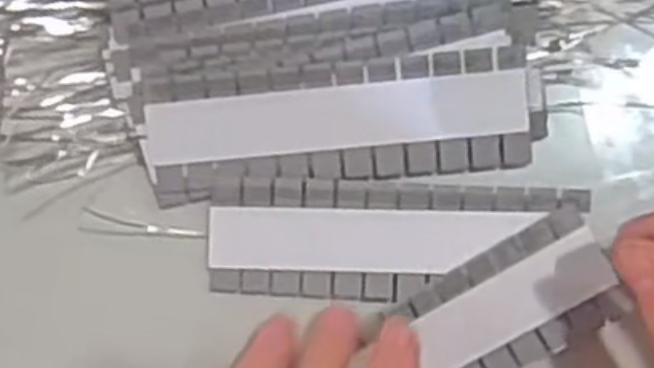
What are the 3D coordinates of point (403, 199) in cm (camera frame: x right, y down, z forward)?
(2.5, 0.5, 34.9)

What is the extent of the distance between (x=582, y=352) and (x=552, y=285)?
0.03m

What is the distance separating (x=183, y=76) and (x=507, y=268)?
12.3cm

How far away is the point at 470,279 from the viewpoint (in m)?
0.34

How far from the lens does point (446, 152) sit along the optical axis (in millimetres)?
350

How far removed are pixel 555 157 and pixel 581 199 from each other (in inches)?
0.78

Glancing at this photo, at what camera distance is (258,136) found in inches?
13.72

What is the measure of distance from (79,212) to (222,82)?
0.07 meters

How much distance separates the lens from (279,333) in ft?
1.07

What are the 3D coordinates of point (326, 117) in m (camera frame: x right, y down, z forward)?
(0.000, -0.022, 0.347)

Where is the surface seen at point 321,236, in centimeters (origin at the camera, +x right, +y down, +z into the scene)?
(-0.2, 1.7, 35.0)

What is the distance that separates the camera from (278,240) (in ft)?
1.15

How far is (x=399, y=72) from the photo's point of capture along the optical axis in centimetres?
34.5

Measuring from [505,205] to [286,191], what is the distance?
0.240ft

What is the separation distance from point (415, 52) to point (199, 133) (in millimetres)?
76

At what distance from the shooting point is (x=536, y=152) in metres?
0.35

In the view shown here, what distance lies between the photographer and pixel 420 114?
13.65 inches

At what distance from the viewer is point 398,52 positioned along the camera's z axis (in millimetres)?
344
